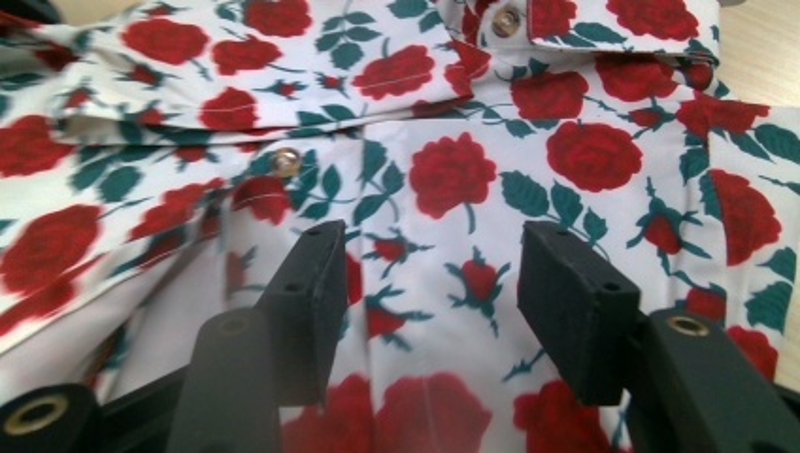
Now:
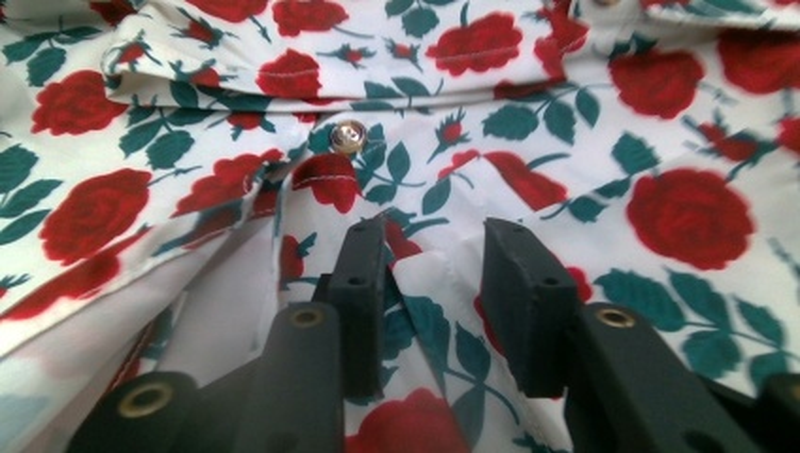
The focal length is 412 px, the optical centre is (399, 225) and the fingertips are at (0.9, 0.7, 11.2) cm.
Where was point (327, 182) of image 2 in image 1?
[263, 202]
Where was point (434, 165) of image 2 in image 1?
[363, 181]
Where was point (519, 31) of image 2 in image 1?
[432, 59]
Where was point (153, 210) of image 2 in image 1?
[106, 239]
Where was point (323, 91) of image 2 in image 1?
[261, 123]
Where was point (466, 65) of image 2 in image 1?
[387, 90]
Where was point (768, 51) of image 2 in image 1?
[635, 69]
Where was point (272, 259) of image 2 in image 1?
[216, 273]
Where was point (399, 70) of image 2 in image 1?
[328, 99]
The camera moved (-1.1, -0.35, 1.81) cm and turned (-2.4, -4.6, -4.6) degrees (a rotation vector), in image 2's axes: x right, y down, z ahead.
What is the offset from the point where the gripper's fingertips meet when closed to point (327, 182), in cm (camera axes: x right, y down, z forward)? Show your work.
Match in image 1: (263, 202)
Lens distortion: small
With the camera's turn undone = (263, 202) rotated by (2.4, 4.6, 4.6) degrees = (301, 176)
Shift in x = 301 - 327 = -26 px
Pixels from centre = 301 - 399 = -98 px
Depth = (focal length * move right - pixels from centre * move ahead) / shift = (412 * (-1.1) - (-98) * 1.81) / (-26) = (-453.2 - (-177.38)) / (-26) = -275.82 / (-26) = 10.6 cm
Right of the camera = (x - centre x) * depth / focal length = (327 - 399) * 10.6 / 412 = -1.9 cm
Down from the camera = (y - centre y) * depth / focal length = (182 - 225) * 10.6 / 412 = -1.1 cm
From the fingertips = (right, down, depth) - fingertips = (-1.9, -1.1, 10.6) - (0.9, 0.7, 11.2) = (-2.8, -1.8, -0.6) cm
Between the fingers? no
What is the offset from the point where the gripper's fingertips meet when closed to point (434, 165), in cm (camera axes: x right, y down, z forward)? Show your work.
Match in image 1: (363, 181)
Lens distortion: small
With the camera's turn undone = (363, 181) rotated by (2.4, 4.6, 4.6) degrees = (400, 162)
Shift in x = 400 - 434 = -34 px
Pixels from centre = 400 - 399 = 1 px
Depth = (focal length * move right - pixels from centre * move ahead) / shift = (412 * (-1.1) - 1 * 1.81) / (-34) = (-453.2 - 1.81) / (-34) = -455.01 / (-34) = 13.4 cm
Right of the camera = (x - centre x) * depth / focal length = (434 - 399) * 13.4 / 412 = 1.1 cm
Down from the camera = (y - centre y) * depth / focal length = (165 - 225) * 13.4 / 412 = -2.0 cm
From the fingertips = (right, down, depth) - fingertips = (1.1, -2.0, 13.4) - (0.9, 0.7, 11.2) = (0.2, -2.7, 2.2) cm
Between the fingers? no
